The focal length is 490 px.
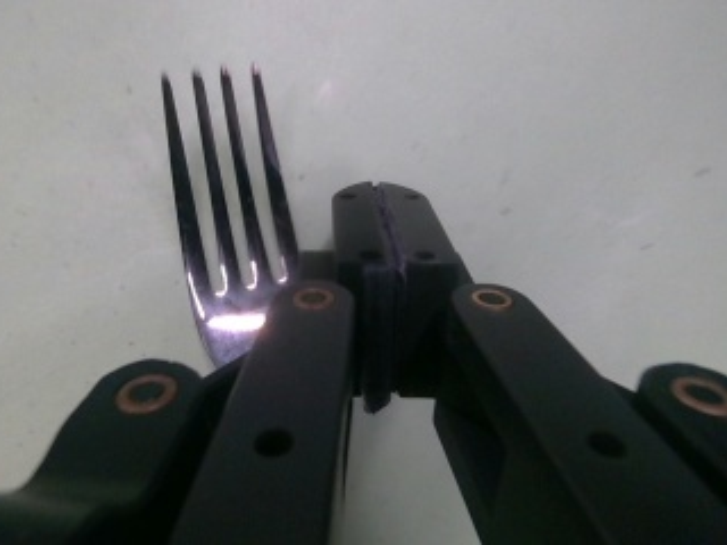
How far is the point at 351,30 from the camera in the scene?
115mm

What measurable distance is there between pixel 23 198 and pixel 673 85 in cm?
16.5

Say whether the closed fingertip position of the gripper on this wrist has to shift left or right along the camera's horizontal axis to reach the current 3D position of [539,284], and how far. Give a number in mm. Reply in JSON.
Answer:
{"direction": "right", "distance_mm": 43}

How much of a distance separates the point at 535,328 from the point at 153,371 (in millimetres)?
55

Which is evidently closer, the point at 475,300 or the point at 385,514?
the point at 475,300

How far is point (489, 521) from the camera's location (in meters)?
0.070

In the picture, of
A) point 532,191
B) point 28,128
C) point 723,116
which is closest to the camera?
point 28,128

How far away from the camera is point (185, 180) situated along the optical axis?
0.330ft

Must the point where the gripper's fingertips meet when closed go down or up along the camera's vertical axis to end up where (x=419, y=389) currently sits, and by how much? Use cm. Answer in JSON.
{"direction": "down", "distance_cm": 2.6}

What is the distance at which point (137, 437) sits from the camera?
0.055m

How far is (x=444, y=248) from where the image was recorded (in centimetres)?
8.7

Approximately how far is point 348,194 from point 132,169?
0.149 ft

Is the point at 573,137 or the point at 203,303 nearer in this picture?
the point at 203,303

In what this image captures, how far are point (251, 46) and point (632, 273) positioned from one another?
0.110 m

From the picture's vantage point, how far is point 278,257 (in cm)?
10.5

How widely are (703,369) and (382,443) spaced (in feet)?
0.207

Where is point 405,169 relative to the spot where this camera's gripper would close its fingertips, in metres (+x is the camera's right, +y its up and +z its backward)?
(0.010, 0.020, -0.008)

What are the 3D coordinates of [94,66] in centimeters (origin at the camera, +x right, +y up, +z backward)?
(-5.5, 4.2, -9.8)

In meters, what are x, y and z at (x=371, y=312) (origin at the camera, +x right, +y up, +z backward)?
(0.001, -0.007, -0.084)

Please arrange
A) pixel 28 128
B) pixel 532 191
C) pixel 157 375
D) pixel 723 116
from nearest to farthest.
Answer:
pixel 157 375, pixel 28 128, pixel 532 191, pixel 723 116

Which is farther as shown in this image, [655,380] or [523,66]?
[523,66]

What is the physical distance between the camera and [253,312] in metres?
0.095

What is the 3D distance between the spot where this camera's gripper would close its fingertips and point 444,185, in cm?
2.7

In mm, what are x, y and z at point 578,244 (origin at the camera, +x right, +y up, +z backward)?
(54, 7, -128)

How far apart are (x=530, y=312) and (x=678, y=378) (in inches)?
0.82

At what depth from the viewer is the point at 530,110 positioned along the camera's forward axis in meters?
0.127

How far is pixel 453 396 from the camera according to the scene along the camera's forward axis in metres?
0.085
